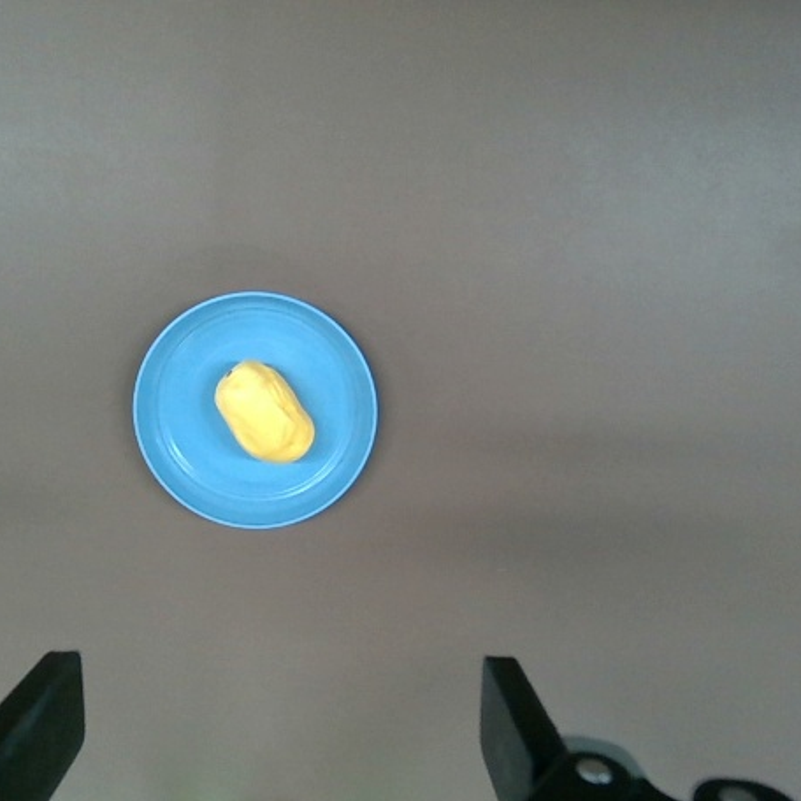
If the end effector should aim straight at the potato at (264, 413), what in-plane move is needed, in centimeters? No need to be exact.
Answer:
That's 4 cm left and 3 cm up.
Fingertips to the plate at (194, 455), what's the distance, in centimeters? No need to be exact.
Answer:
I estimate 43 cm.
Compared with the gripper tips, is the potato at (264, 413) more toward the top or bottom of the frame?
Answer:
The potato at (264, 413) is nearer the top of the frame than the gripper tips.
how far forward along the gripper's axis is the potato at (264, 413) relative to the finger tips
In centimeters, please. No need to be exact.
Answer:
I'd say 37 cm.
